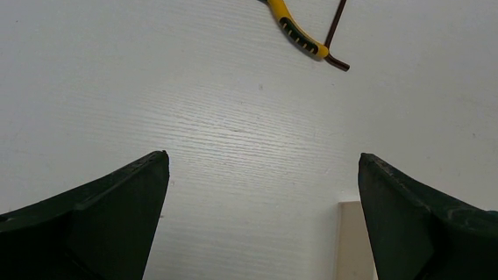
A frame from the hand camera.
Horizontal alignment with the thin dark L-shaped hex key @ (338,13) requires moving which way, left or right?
Right
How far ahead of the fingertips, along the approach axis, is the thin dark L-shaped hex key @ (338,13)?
10.3 in
